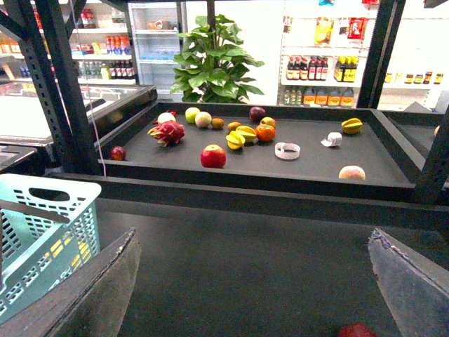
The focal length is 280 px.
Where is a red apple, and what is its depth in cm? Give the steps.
Pixel: (212, 154)
Opposite edges: (200, 156), (225, 156)
Size in pixels = 225 - 200 = 25 px
Physical size ≈ 8.9 cm
Depth = focal length * physical size / size in pixels = 280 * 8.9 / 25 = 99.7 cm
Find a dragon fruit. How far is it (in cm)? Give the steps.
Pixel: (169, 133)
Opposite edges: (153, 136), (184, 129)
Size in pixels = sqrt((184 - 153)^2 + (136 - 129)^2) = 32 px
Physical size ≈ 13.7 cm
Depth = focal length * physical size / size in pixels = 280 * 13.7 / 32 = 119.9 cm
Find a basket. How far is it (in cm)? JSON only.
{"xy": [43, 249], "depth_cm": 45.0}
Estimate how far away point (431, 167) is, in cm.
70.8
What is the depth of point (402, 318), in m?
0.085
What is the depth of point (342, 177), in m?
0.919
